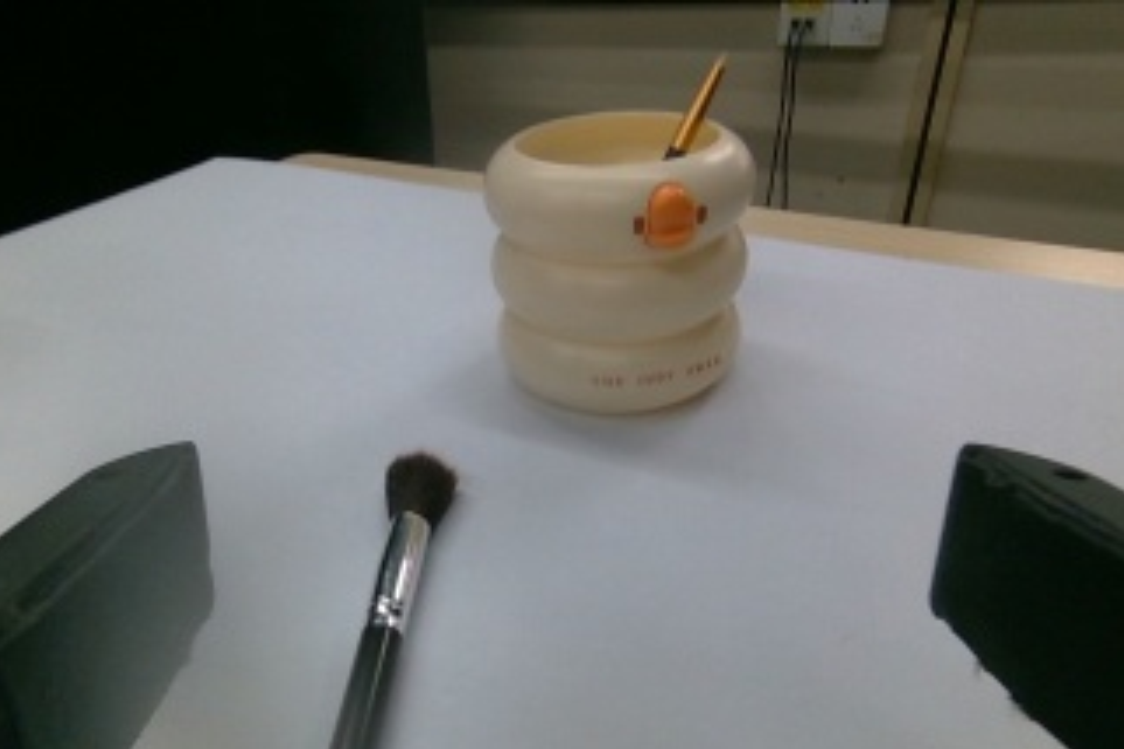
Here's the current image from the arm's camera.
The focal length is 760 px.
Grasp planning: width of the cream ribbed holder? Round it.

About 10cm across.

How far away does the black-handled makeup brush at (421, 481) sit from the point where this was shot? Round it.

Close to 26cm.

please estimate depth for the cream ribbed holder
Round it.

26cm or so.

